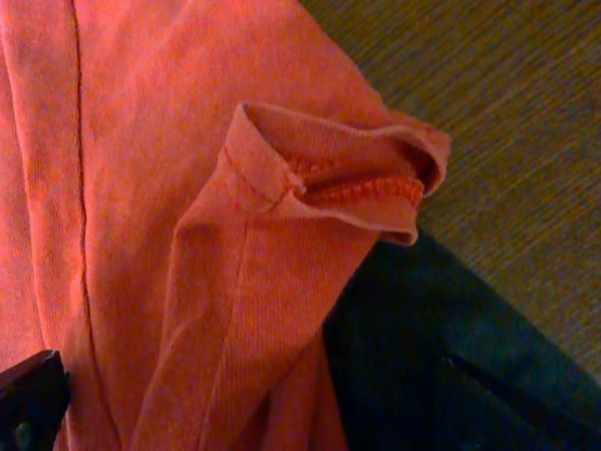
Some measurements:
the red-orange cloth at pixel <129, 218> lateral position vs fingertips - left: 29 mm
sideways and up-down fingertip shift to the dark garment at pixel <418, 313> - right: 40 mm, up: 14 mm
Up/down to aim the gripper at the red-orange cloth (camera frame) - up
distance camera to the red-orange cloth - 101 mm
